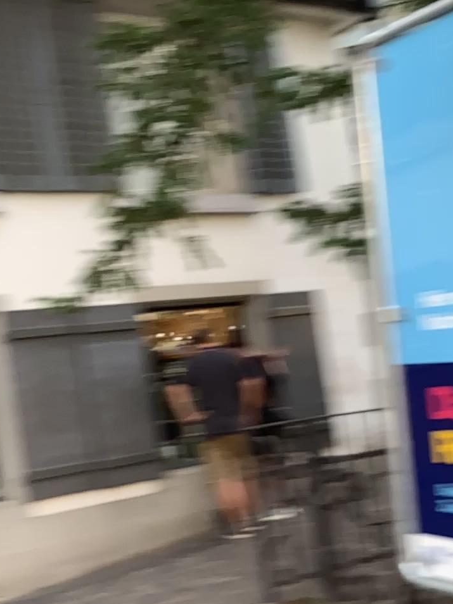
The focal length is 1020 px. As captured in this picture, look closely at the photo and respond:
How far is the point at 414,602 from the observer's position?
3.73m

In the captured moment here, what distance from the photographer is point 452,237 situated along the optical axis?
217cm

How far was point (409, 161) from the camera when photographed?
2.27m

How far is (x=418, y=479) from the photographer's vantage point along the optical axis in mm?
2318

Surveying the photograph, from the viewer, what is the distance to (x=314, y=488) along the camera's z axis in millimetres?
4144

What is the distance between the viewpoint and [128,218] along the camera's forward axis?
3.35 meters

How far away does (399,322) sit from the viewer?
2325 millimetres
